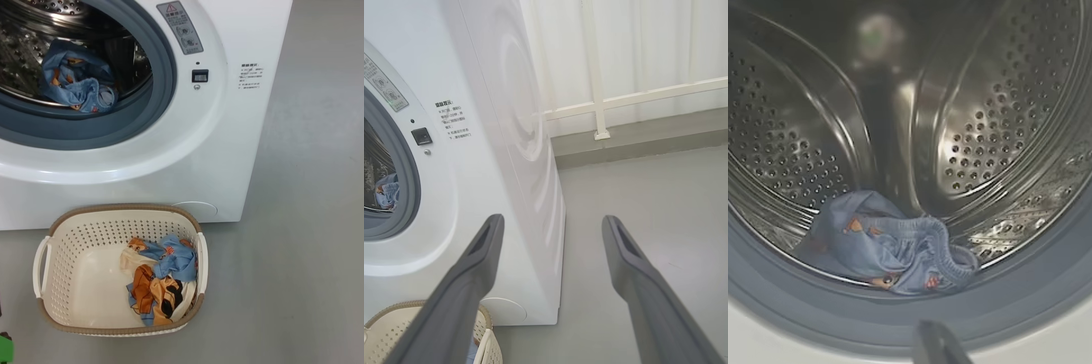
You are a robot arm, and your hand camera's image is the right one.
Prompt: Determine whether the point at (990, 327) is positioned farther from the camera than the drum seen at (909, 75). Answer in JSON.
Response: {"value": false}

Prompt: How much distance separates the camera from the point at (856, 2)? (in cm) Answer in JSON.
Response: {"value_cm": 64.4}

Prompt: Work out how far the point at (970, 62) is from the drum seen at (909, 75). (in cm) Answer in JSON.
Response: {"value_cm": 7.3}

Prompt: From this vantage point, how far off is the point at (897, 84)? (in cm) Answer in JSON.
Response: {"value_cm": 68.9}

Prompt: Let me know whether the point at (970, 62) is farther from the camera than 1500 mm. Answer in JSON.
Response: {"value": false}

